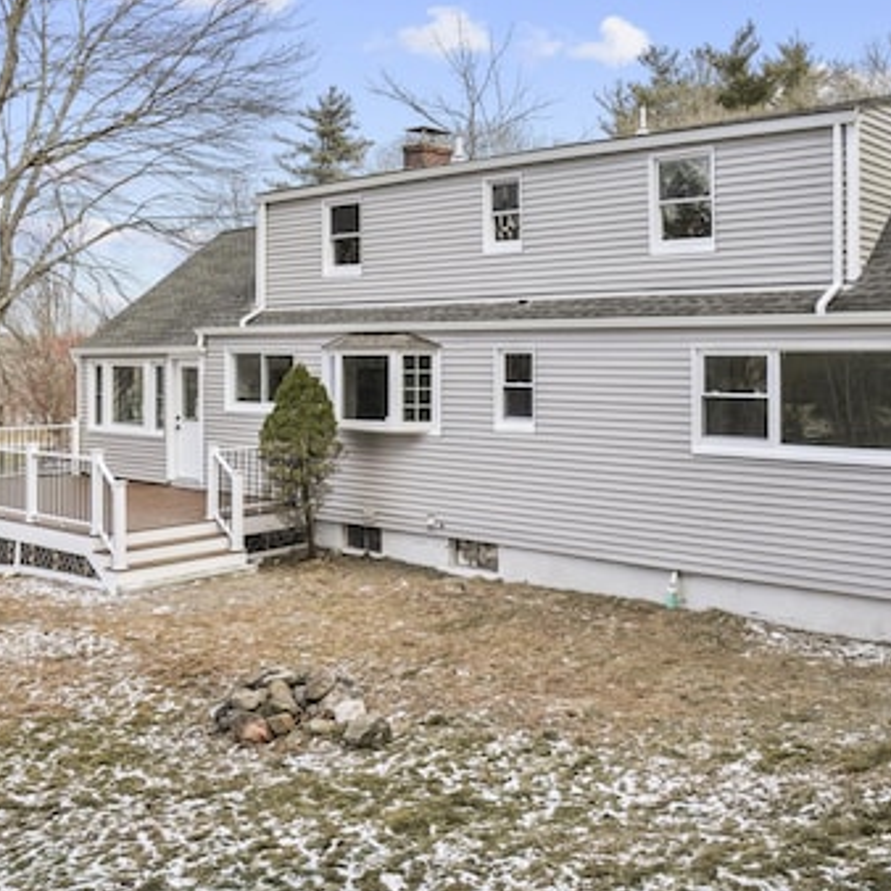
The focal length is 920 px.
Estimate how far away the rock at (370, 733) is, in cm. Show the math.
Opposite edges: (341, 732), (393, 732)
True span ≈ 36.5 cm
Span in pixels = 393 - 341 = 52 px
Depth = focal length × true span / span in pixels = 920 × 36.5 / 52 = 645.8 cm
